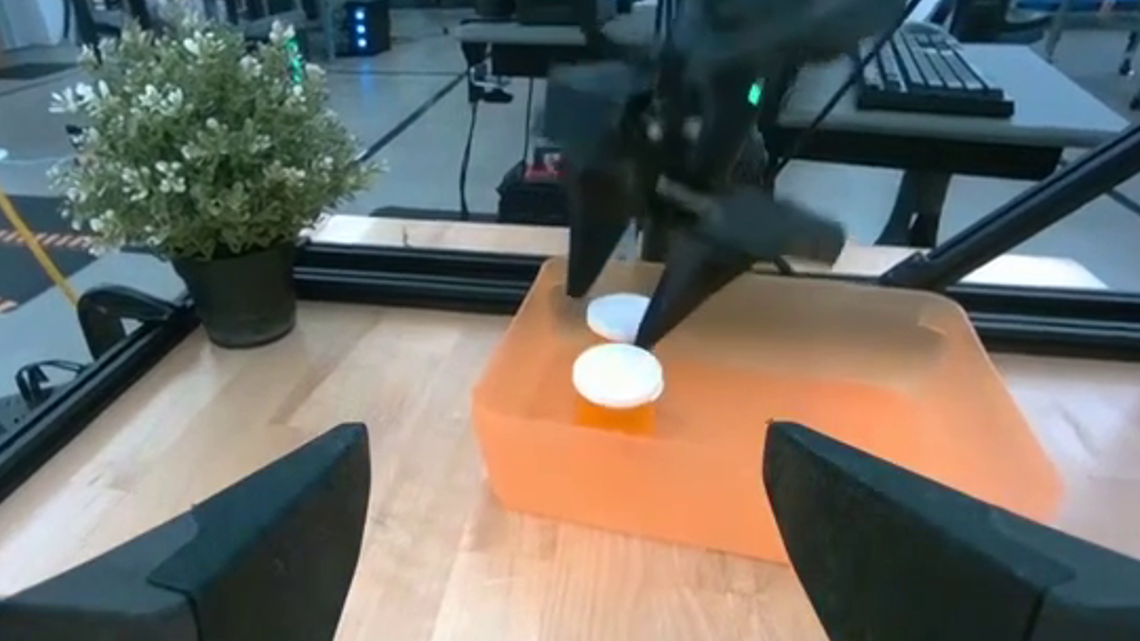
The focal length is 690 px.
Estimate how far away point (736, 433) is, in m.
0.400
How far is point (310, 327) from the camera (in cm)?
51.5
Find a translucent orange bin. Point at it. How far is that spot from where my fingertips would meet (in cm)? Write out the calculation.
Where the fingertips would meet: pixel (572, 456), depth: about 11.0 cm
Translucent orange bin: pixel (837, 355), depth: about 43.6 cm
Forward = object depth - fingertip depth = 43.6 - 11.0 = 32.6 cm
Right of the fingertips: about 20.1 cm
Down from the fingertips: about -0.7 cm
Distance = sqrt(forward^2 + right^2 + down^2) = sqrt(32.6^2 + 20.1^2 + (-0.7)^2) = 38.3 cm
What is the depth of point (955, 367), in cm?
37.7
